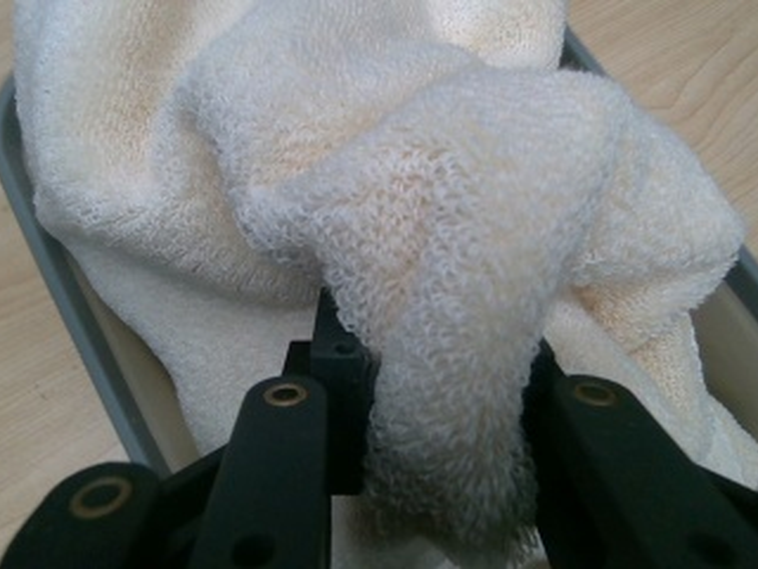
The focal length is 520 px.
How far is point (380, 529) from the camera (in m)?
0.08
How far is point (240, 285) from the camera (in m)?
0.12
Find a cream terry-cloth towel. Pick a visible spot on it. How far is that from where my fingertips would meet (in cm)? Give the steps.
Where the fingertips would meet: pixel (401, 318), depth ≈ 11.4 cm
Cream terry-cloth towel: pixel (285, 148), depth ≈ 9.5 cm
Forward = object depth - fingertip depth = 9.5 - 11.4 = -1.9 cm
Right of the fingertips ≈ -2.3 cm
Down from the fingertips ≈ -3.3 cm
Total distance = sqrt(forward^2 + right^2 + down^2) = sqrt((-1.9)^2 + (-2.3)^2 + (-3.3)^2) = 4.4 cm
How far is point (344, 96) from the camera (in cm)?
9.8
